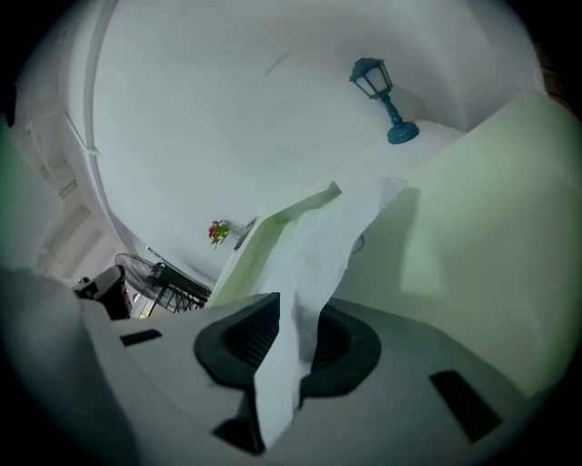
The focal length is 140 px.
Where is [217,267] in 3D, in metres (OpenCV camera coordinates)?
(-0.598, 0.314, 1.026)

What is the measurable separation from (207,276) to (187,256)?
0.358 meters

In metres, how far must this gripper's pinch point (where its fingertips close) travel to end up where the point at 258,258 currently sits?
0.217

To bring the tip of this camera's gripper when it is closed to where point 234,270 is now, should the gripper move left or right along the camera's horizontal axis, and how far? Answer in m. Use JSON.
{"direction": "left", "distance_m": 0.113}

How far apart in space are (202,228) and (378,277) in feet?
2.719

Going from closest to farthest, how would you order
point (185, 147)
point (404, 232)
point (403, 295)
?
point (403, 295) → point (404, 232) → point (185, 147)

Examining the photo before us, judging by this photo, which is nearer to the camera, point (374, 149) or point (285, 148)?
point (374, 149)

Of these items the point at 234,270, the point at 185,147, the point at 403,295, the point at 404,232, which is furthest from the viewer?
the point at 185,147

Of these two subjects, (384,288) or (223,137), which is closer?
(384,288)

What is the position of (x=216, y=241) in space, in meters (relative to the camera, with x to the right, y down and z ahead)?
(-0.323, 0.056, 0.556)

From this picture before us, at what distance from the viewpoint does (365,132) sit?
27.9 centimetres

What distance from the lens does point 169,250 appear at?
3.596ft

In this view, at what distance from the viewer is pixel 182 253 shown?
1043mm

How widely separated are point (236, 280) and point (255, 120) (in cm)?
40.8

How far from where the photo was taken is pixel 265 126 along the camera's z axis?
1.034 ft

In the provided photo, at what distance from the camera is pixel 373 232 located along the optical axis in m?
0.160

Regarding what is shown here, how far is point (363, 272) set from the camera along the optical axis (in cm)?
14.0

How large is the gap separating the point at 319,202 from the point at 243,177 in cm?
32.4

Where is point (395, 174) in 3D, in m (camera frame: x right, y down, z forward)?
(0.179, -0.094, 0.193)

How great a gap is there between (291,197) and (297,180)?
0.065m

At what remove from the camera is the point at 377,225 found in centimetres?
16.1

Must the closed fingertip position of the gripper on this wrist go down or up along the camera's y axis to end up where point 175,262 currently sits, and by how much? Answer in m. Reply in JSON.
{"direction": "down", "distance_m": 0.348}

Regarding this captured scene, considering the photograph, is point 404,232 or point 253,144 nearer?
point 404,232

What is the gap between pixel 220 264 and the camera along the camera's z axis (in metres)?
0.978

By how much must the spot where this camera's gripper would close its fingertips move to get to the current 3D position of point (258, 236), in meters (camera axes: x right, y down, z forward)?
(-0.069, -0.036, 0.212)

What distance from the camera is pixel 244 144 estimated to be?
359mm
